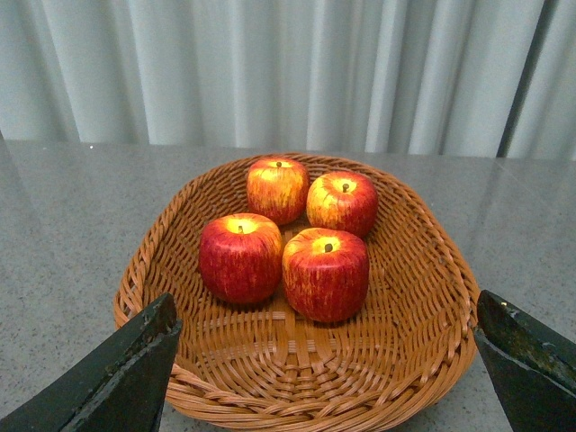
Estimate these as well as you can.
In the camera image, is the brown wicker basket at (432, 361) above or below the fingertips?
The brown wicker basket at (432, 361) appears below the fingertips in the camera image.
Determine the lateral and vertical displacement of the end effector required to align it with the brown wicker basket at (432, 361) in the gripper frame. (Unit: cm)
Move 6.4 cm to the right and 8.2 cm down.
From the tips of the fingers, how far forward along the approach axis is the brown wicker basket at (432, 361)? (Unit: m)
The brown wicker basket at (432, 361): 0.043 m.
